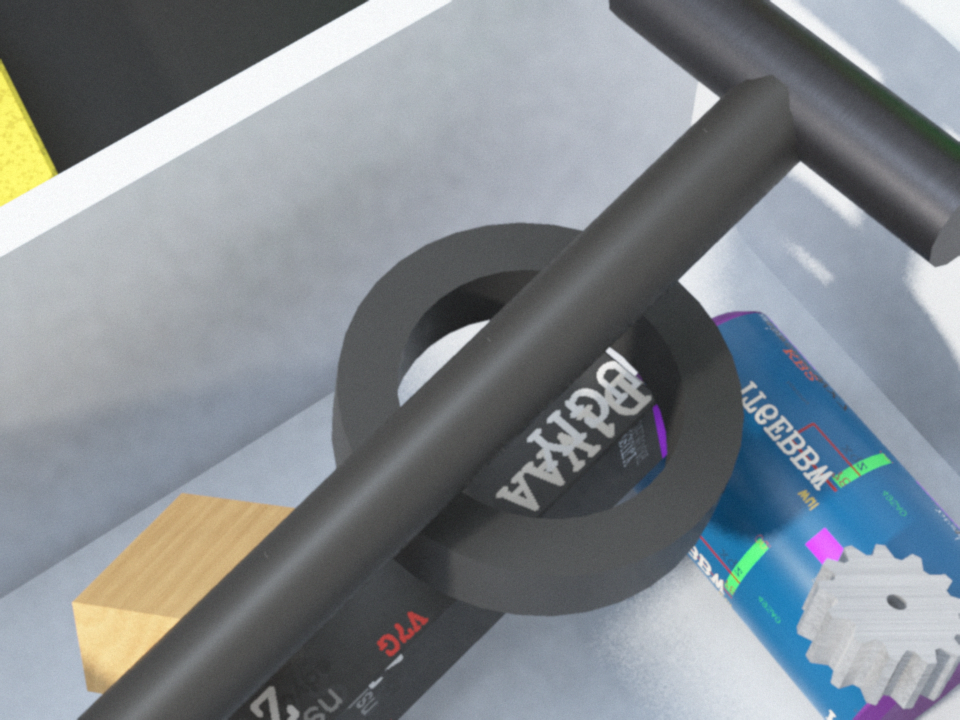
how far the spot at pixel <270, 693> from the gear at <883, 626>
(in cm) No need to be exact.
16 cm.
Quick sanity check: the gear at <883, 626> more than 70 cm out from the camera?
No.
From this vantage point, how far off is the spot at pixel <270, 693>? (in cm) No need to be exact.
54 cm.
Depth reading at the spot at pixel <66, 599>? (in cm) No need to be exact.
63 cm.
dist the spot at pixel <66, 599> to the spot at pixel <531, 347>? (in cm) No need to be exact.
22 cm.
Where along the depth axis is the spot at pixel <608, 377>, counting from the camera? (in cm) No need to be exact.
56 cm.
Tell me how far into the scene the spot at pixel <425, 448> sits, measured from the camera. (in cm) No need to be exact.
47 cm.
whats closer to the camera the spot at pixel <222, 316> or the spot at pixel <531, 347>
The spot at pixel <531, 347>.
